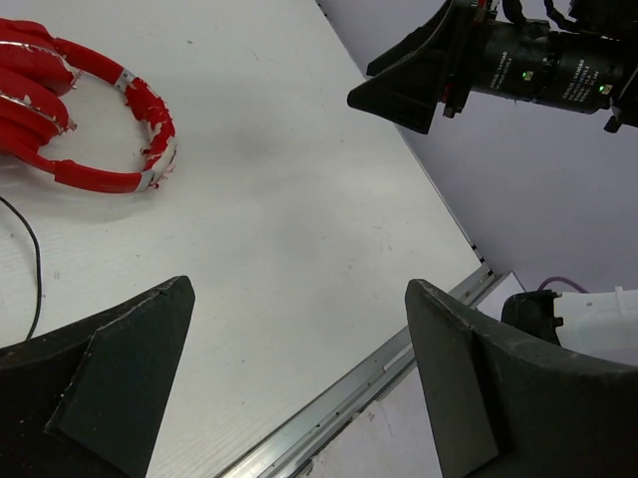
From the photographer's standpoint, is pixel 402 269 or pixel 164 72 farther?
pixel 402 269

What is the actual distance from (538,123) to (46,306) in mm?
771

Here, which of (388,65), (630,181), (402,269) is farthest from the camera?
(630,181)

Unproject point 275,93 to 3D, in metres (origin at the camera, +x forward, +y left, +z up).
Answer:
(0.595, 0.055, 0.228)

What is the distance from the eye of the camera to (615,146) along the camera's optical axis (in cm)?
62.9

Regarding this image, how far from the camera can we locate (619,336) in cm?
41.7

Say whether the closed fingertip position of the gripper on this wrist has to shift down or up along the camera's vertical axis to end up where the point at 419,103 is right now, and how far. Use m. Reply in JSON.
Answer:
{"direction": "up", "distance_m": 0.133}

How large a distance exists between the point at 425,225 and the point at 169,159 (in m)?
0.448

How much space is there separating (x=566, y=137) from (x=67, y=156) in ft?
2.436

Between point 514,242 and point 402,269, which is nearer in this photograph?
point 402,269

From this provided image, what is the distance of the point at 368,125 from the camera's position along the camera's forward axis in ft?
2.352

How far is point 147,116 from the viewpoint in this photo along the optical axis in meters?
0.412

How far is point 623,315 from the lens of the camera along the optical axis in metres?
0.413

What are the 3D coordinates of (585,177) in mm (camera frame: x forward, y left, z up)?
(667, -473, 112)

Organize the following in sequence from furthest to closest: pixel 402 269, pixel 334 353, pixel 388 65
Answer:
pixel 402 269
pixel 334 353
pixel 388 65

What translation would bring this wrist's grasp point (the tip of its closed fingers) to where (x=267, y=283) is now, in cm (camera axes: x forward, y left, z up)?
(28.2, 4.3, -2.8)

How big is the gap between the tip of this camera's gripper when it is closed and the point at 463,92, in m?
0.250

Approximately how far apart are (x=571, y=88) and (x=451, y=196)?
544 mm

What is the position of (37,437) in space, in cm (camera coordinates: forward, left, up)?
(6.9, 4.9, -3.5)

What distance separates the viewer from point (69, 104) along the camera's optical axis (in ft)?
1.268

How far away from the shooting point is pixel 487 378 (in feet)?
0.262

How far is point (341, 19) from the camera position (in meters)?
0.888

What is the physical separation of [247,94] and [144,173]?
0.254 m

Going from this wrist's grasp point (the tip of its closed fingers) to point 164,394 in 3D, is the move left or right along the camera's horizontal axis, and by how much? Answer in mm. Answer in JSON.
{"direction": "left", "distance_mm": 42}

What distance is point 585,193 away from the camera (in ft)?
2.209

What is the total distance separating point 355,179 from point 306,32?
33.1 centimetres
